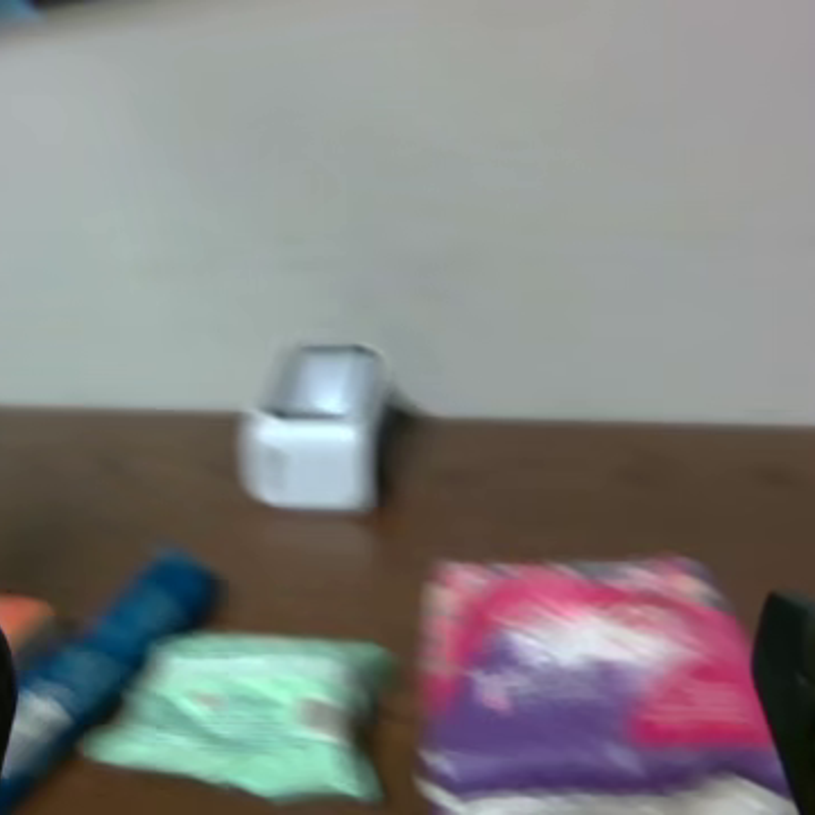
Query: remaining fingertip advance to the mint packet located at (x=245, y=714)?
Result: Roughly 165 millimeters ahead of the tips.
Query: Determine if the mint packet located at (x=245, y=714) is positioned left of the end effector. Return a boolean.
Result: true
